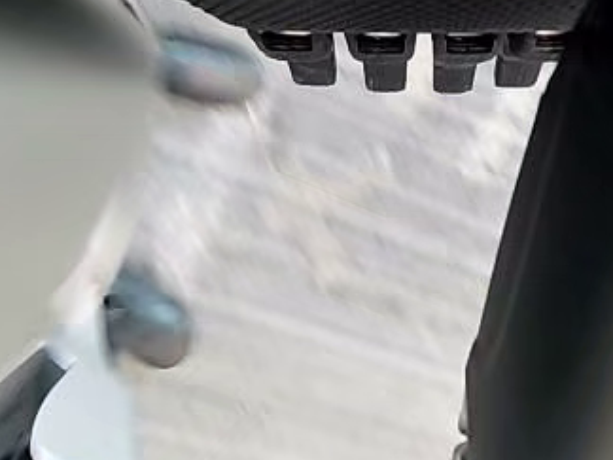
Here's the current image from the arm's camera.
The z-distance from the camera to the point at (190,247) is 63.7 cm.
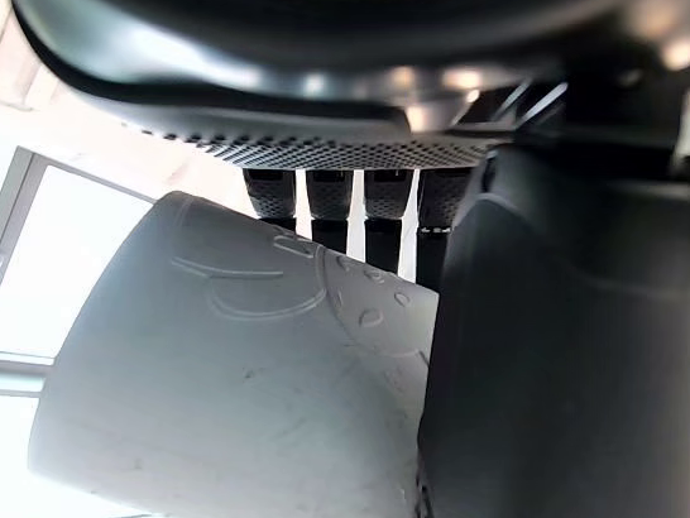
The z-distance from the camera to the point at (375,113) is 5.2 cm.
